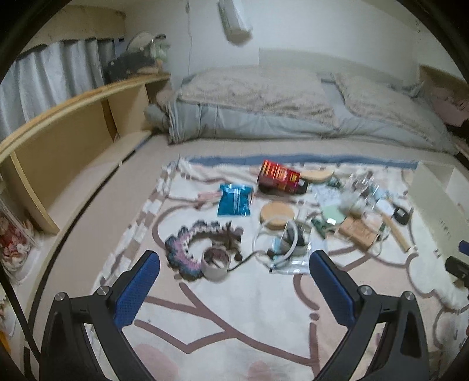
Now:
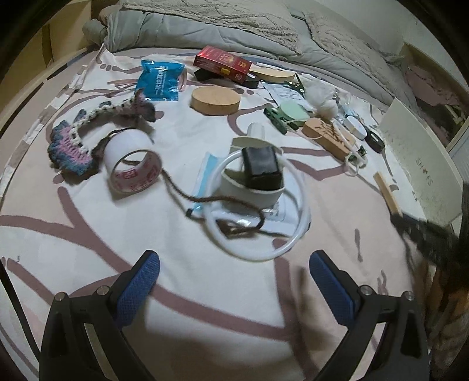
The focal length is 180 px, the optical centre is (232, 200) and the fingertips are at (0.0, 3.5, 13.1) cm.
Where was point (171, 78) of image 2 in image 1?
[244, 198]
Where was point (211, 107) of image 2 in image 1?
[275, 226]
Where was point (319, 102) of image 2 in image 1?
[350, 205]
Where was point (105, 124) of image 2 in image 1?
[203, 239]
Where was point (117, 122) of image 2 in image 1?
[212, 238]
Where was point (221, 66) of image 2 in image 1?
[278, 182]
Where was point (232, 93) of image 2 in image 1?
[288, 209]
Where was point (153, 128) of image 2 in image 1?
[240, 246]
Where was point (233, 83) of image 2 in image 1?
[287, 193]
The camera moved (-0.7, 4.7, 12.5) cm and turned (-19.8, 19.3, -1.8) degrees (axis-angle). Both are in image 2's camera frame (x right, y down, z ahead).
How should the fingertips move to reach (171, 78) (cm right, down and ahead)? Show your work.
Match in image 1: (244, 198)
Lens distortion: too large to triangulate
Estimated depth ≈ 20.3 cm
Right of the camera ≈ -8.7 cm
Down from the camera ≈ -17.4 cm
From the fingertips = (right, down, depth) - fingertips = (-8.7, -17.4, 20.3) - (0.0, 3.5, 13.1) = (-8.7, -20.9, 7.2) cm
Between the fingers? no
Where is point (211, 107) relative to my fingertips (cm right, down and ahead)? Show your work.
Match in image 1: (275, 226)
Lens distortion: too large to triangulate
Estimated depth ≈ 19.9 cm
Right of the camera ≈ -2.6 cm
Down from the camera ≈ -11.4 cm
From the fingertips = (right, down, depth) - fingertips = (-2.6, -11.4, 19.9) - (0.0, 3.5, 13.1) = (-2.6, -14.9, 6.8) cm
Between the fingers? no
